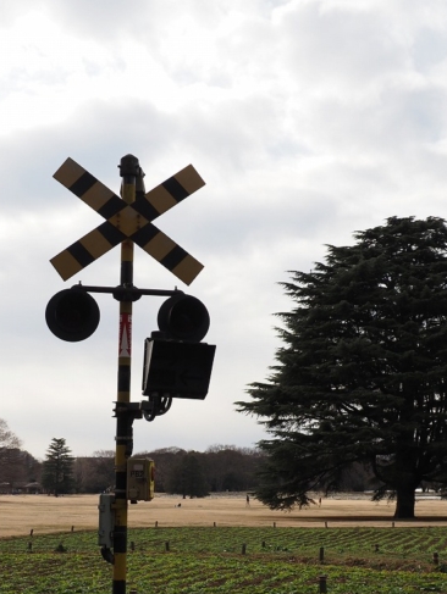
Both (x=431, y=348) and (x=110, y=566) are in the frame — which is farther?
(x=431, y=348)

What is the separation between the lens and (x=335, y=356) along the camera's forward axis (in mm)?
48765

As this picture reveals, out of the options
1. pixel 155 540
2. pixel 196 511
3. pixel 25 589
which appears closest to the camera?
pixel 25 589

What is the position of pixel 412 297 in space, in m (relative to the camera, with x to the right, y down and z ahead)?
(12.45, 0.05, 49.71)

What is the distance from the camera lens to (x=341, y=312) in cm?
5027

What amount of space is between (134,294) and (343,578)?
1167 centimetres

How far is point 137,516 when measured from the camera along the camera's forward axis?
4878 cm

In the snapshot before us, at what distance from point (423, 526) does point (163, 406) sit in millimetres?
36931

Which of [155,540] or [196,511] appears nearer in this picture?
[155,540]

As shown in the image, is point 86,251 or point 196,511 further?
point 196,511

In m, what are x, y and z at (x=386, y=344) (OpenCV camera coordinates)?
(10.86, 3.21, 49.84)

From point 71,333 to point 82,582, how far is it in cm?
1081

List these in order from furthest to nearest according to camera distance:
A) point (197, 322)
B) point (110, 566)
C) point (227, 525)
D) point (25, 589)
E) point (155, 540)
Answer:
point (227, 525), point (155, 540), point (110, 566), point (25, 589), point (197, 322)

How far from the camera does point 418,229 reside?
52457 millimetres

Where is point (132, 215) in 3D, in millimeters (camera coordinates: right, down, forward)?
(-948, -844, 7797)

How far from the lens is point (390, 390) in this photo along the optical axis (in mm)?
49194

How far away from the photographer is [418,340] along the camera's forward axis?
157 feet

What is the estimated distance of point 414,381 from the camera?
155 feet

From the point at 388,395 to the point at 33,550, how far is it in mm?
27366

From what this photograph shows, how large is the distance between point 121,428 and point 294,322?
46.0 meters

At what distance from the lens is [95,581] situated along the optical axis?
54.6ft

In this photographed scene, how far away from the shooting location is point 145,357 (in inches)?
282

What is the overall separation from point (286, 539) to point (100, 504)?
81.7 ft
